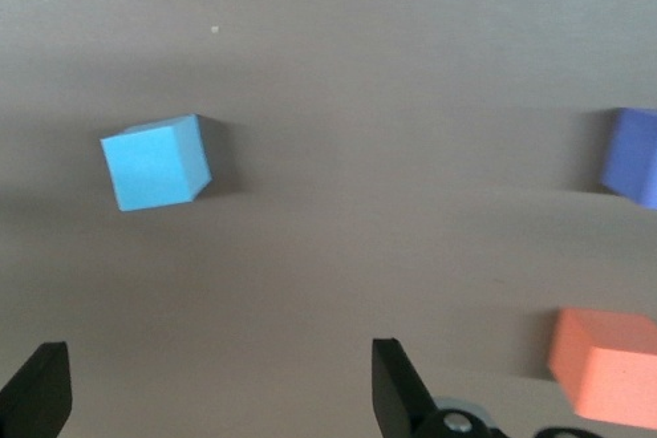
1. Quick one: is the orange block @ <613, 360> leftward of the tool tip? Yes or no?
No.
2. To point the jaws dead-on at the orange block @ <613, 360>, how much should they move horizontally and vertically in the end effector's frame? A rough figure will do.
Right: 0.27m, then down: 0.11m.
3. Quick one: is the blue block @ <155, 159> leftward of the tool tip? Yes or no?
Yes.
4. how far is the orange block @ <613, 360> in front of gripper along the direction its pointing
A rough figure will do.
Approximately 0.19m.
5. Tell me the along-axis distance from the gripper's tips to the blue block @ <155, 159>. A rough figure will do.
Approximately 0.23m.
